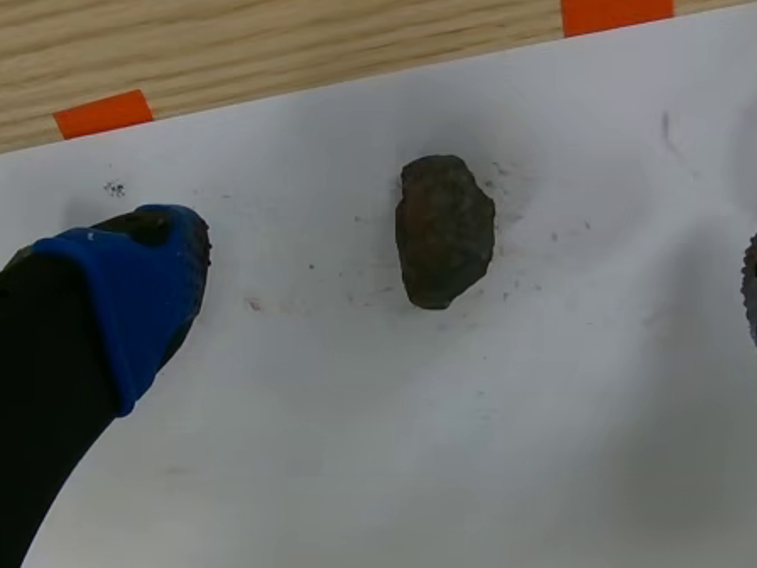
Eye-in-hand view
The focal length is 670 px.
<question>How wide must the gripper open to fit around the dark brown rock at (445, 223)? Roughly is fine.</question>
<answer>2 cm wide.</answer>
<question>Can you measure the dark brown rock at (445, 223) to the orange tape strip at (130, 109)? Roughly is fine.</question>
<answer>Close to 7 cm.</answer>
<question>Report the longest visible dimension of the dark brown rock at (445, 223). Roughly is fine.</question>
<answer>I make the dark brown rock at (445, 223) about 3 cm.</answer>
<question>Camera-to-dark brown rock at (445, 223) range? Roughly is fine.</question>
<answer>Looks like 13 cm.</answer>
